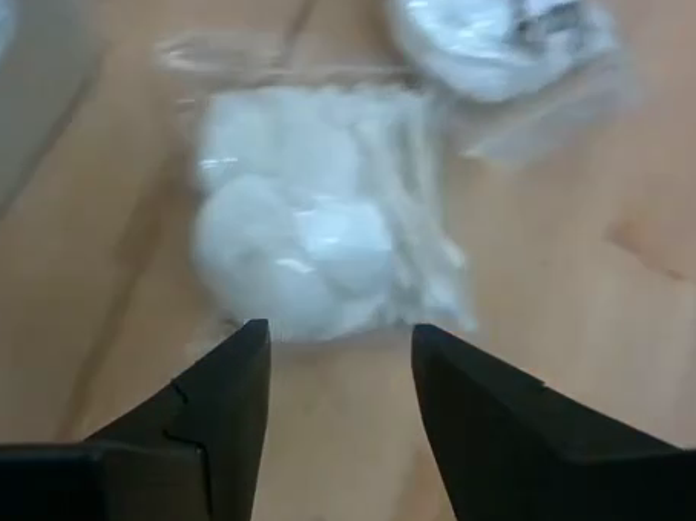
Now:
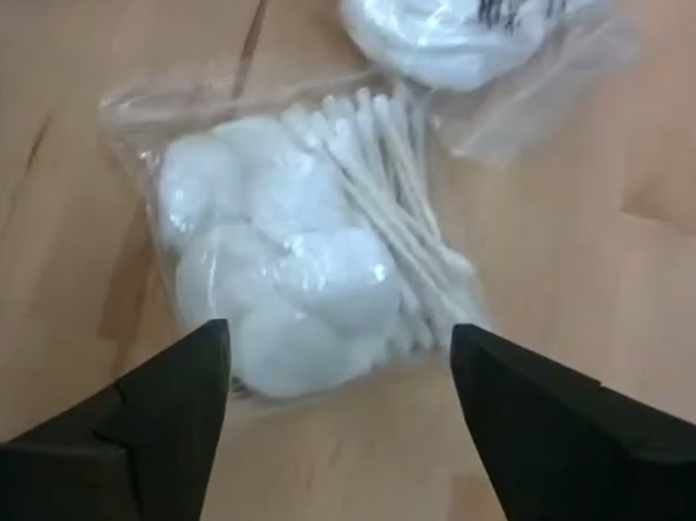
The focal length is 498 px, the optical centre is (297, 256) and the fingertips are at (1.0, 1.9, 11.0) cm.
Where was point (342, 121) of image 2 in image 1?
[371, 107]
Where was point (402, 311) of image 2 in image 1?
[394, 284]
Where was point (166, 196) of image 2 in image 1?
[200, 142]
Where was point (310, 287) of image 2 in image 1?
[319, 245]
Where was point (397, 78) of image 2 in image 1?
[428, 78]
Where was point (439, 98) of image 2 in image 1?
[462, 103]
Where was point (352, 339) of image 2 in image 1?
[347, 298]
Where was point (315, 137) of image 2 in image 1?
[344, 116]
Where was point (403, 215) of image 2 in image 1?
[411, 199]
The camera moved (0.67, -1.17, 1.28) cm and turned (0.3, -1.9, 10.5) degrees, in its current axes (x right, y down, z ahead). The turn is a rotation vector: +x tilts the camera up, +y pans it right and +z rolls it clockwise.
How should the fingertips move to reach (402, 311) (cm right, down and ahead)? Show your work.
Same point in image 1: (394, 284)
Lens distortion: small
With the camera's turn undone = (394, 284) rotated by (-0.3, 1.9, -10.5) degrees = (415, 267)
Disparity in y = 267 - 311 = -44 px
Pixels from centre = 267 - 256 = 11 px
Depth = (focal length × move down - pixels from centre × move ahead) / disparity = (498 × (-1.17) - 11 × 1.28) / (-44) = (-582.66 - 14.08) / (-44) = -596.74 / (-44) = 13.6 cm
Right of the camera = (x - centre x) × depth / focal length = (402 - 297) × 13.6 / 498 = 2.9 cm
Down from the camera = (y - centre y) × depth / focal length = (311 - 256) × 13.6 / 498 = 1.5 cm
From the fingertips = (right, down, depth) - fingertips = (2.9, 1.5, 13.6) - (1.0, 1.9, 11.0) = (1.9, -0.4, 2.6) cm
If I closed now, would that point be between the fingertips? no
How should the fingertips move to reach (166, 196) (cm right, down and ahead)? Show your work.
Same point in image 1: (200, 142)
Lens distortion: small
With the camera's turn undone = (200, 142) rotated by (-0.3, 1.9, -10.5) degrees = (198, 163)
Disparity in y = 163 - 196 = -33 px
Pixels from centre = 163 - 256 = -93 px
Depth = (focal length × move down - pixels from centre × move ahead) / disparity = (498 × (-1.17) - (-93) × 1.28) / (-33) = (-582.66 - (-119.04)) / (-33) = -463.62 / (-33) = 14.0 cm
Right of the camera = (x - centre x) × depth / focal length = (166 - 297) × 14.0 / 498 = -3.7 cm
Down from the camera = (y - centre y) × depth / focal length = (196 - 256) × 14.0 / 498 = -1.7 cm
From the fingertips = (right, down, depth) - fingertips = (-3.7, -1.7, 14.0) - (1.0, 1.9, 11.0) = (-4.7, -3.6, 3.0) cm
If I closed now, would that point be between the fingertips? no
